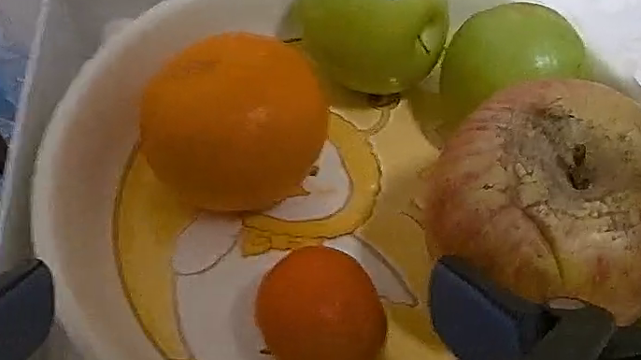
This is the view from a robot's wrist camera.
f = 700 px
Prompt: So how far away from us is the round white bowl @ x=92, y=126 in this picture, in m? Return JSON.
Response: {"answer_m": 0.220}

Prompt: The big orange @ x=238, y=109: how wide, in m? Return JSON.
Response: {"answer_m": 0.056}

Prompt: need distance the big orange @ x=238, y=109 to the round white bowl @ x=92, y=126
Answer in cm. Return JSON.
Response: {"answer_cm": 5.3}

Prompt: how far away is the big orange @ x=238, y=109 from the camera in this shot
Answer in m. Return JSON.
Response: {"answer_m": 0.196}

